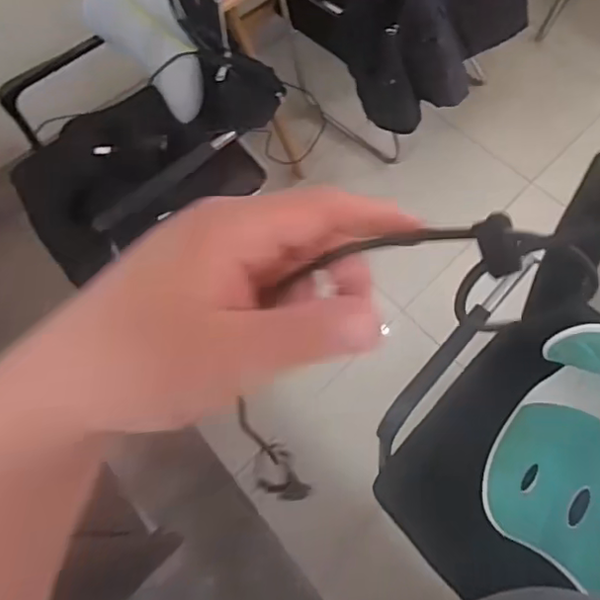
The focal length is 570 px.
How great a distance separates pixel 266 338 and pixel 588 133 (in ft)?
6.31

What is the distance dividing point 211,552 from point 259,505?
0.14 metres

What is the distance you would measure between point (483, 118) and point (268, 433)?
48.15 inches

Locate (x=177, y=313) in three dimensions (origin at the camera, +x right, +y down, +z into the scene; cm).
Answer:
(-3.9, 0.1, 21.4)

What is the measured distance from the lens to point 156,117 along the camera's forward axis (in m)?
1.37

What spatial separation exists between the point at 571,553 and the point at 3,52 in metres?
2.19

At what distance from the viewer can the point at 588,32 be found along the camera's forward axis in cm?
165.3

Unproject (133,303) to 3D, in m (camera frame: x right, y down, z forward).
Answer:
(-0.055, -0.002, 0.224)

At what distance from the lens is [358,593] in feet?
4.70

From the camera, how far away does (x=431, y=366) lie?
3.226 feet

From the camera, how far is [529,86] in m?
1.79

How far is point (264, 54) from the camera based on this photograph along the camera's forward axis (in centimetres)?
173.1

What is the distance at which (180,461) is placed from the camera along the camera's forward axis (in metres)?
1.64

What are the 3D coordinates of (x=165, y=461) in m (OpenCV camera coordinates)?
(-0.299, 0.364, 1.633)

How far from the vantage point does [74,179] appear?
4.906ft

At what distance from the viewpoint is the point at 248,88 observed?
1.15 metres
